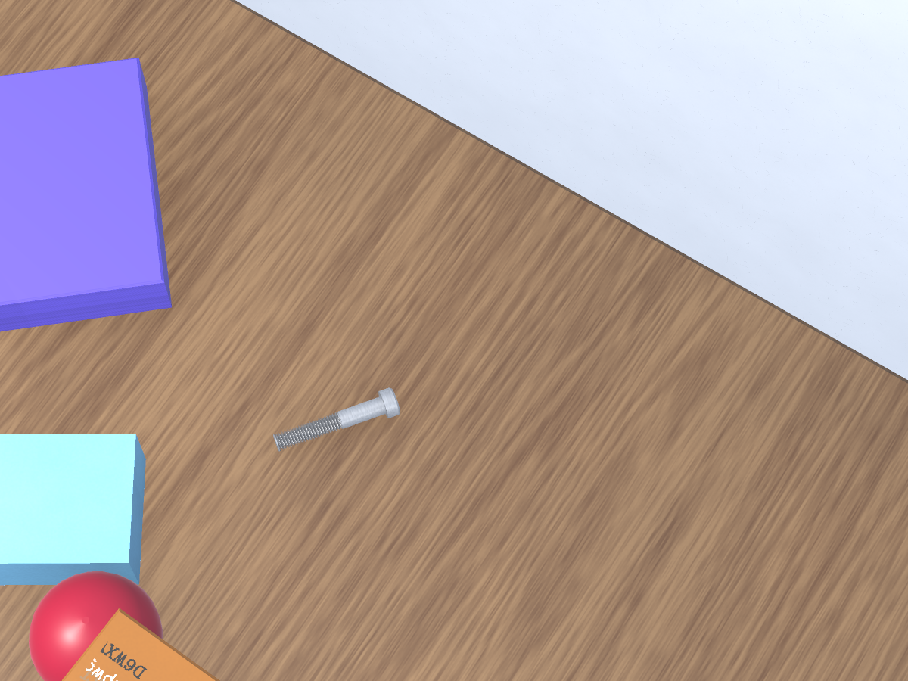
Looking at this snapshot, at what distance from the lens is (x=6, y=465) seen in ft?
2.14

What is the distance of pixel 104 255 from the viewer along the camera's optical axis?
2.234ft

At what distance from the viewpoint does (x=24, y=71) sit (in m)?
0.73

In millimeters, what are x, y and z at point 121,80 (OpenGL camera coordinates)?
(-111, 87, -706)

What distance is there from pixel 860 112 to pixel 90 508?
52.0 centimetres

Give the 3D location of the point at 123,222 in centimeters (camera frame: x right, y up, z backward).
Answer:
(-10.8, 3.8, -68.5)

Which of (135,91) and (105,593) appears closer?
(105,593)

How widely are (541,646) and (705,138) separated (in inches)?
21.16

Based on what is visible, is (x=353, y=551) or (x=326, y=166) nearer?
(x=353, y=551)

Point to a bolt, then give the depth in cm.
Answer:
(342,419), 67.5 cm

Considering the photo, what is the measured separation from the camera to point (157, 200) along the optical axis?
2.292ft

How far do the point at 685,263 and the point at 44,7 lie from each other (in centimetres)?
24.3

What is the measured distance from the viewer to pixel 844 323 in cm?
122.7

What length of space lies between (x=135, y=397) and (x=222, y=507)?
0.157ft

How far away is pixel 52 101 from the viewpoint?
27.66 inches

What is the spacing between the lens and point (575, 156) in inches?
49.08

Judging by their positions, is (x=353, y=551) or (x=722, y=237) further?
(x=722, y=237)

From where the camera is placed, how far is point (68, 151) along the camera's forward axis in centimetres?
69.5
